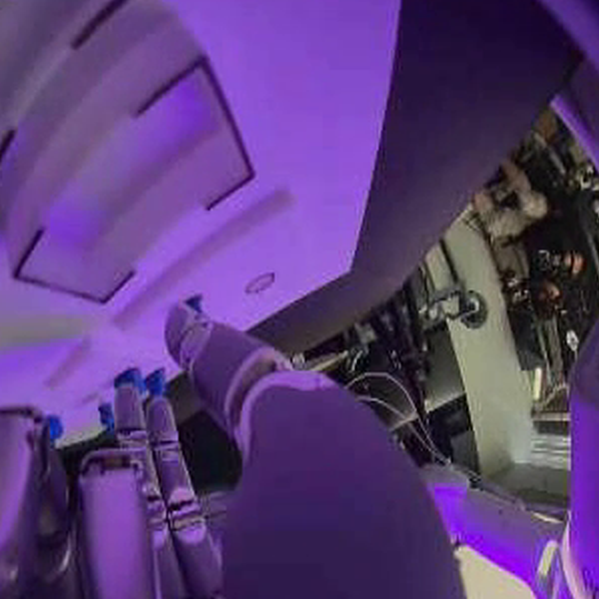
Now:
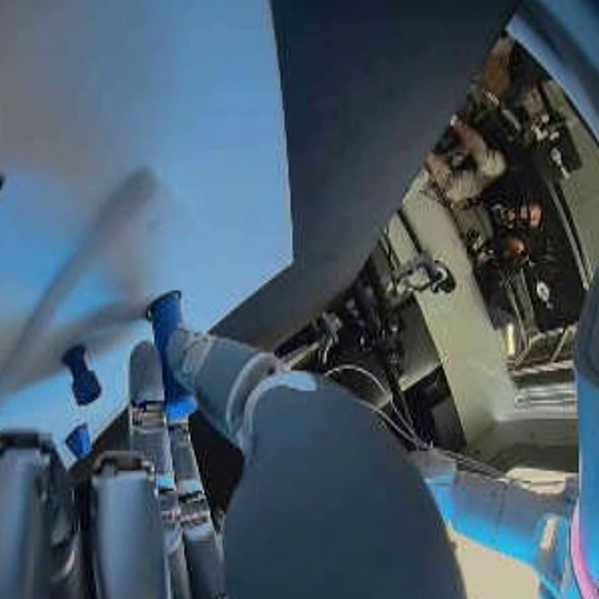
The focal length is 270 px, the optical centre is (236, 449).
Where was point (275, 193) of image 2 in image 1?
[353, 217]
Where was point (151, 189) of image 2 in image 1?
[286, 198]
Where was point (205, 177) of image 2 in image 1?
[317, 199]
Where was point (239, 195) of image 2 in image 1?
[331, 214]
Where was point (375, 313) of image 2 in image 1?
[408, 332]
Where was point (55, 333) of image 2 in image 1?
[189, 278]
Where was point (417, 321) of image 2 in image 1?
[446, 347]
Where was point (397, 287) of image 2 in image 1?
[430, 311]
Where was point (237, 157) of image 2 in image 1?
[339, 190]
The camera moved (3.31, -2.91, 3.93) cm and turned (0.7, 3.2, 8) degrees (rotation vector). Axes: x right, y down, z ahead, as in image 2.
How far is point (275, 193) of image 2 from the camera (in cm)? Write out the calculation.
Same point in image 1: (353, 217)
Lens distortion: too large to triangulate
Estimated depth ≈ 11.4 cm
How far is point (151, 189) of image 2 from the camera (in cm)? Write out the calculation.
Same point in image 1: (286, 198)
Lens distortion: too large to triangulate
Estimated depth ≈ 7.2 cm
